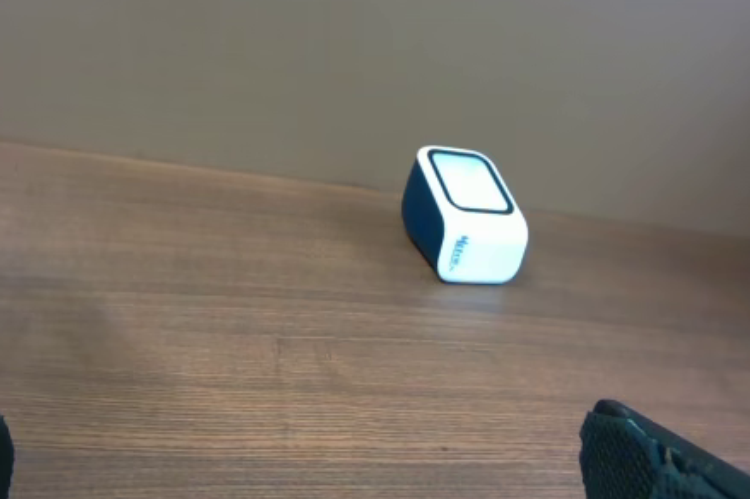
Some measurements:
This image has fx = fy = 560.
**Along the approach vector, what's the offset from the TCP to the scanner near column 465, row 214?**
Roughly 38.3 centimetres ahead of the tips.

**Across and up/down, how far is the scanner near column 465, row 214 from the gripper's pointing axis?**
The gripper should go 14.8 centimetres to the right and 12.5 centimetres down.

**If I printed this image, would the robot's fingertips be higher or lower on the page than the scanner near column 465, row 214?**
In the image, the robot's fingertips appear lower than the scanner near column 465, row 214.

